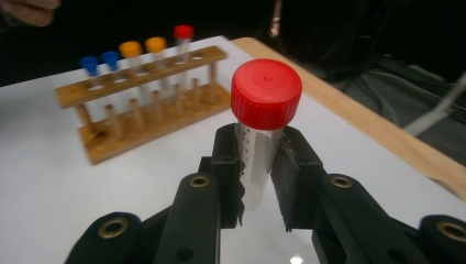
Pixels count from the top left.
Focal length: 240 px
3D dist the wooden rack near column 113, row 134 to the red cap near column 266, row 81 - 332 mm
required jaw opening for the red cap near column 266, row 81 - 17 mm
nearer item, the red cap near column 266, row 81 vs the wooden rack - the red cap
